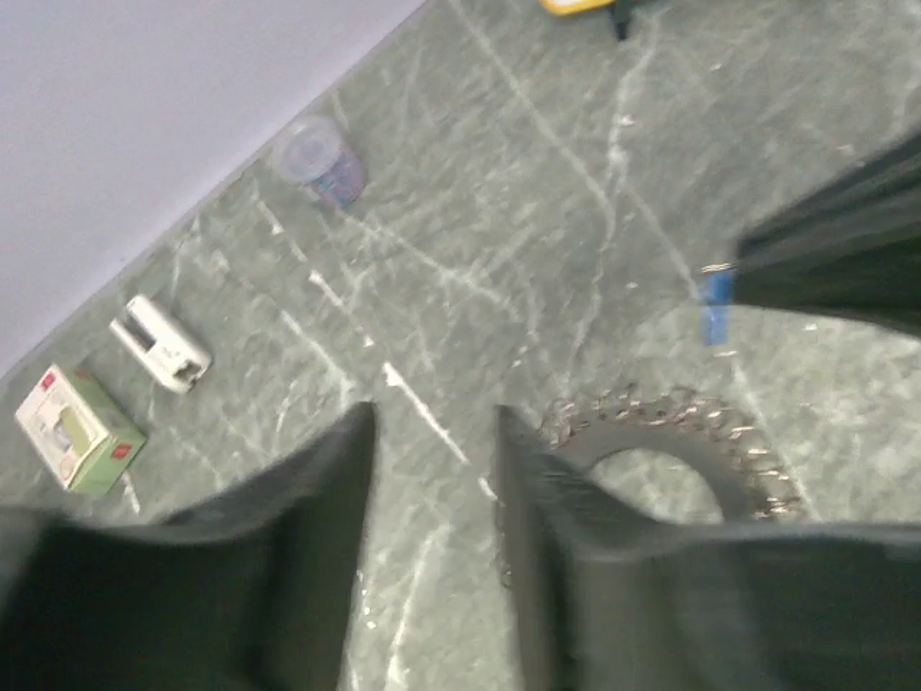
The white stapler is roughly 42 millimetres across.
The distance from the camera to the white stapler is 448 millimetres.
